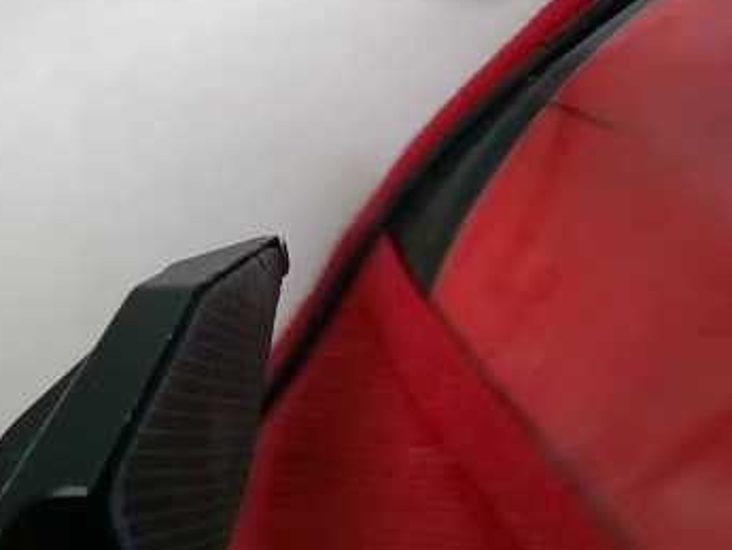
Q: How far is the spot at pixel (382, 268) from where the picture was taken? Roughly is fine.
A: 111 millimetres
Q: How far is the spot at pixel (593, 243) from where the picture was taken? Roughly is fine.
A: 106 millimetres
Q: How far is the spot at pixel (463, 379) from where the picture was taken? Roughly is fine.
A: 103 millimetres
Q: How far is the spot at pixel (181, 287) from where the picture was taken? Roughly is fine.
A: 82 millimetres
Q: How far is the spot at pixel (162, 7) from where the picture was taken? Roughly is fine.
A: 159 millimetres
